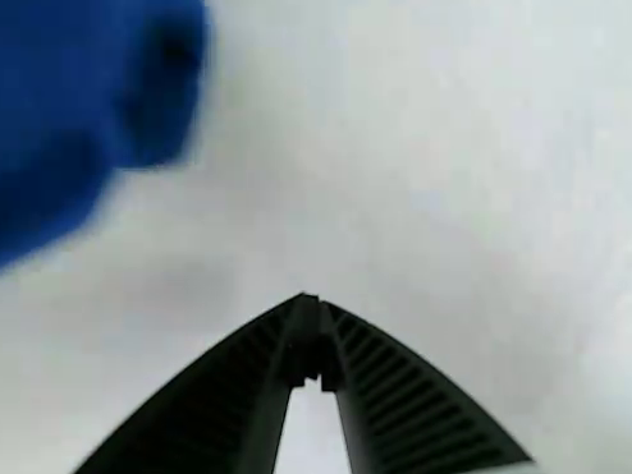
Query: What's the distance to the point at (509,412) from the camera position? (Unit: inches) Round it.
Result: 6 in
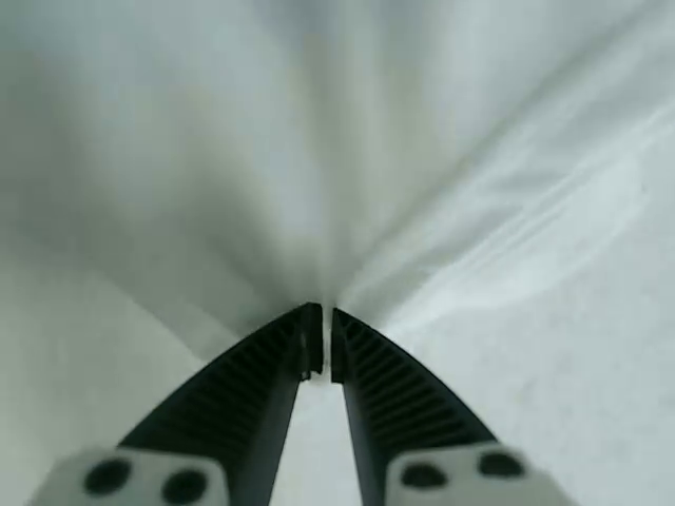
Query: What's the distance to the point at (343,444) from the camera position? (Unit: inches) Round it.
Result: 7 in
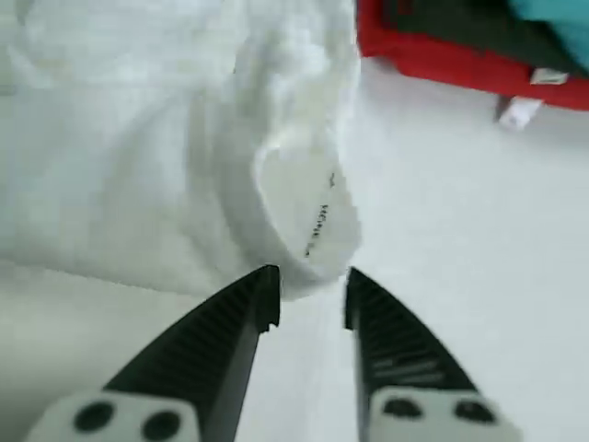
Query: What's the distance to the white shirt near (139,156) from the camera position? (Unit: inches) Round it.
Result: 7 in
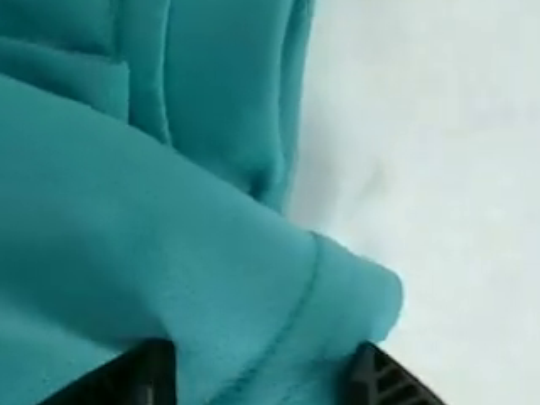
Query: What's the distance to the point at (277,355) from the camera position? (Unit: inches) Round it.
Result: 5 in
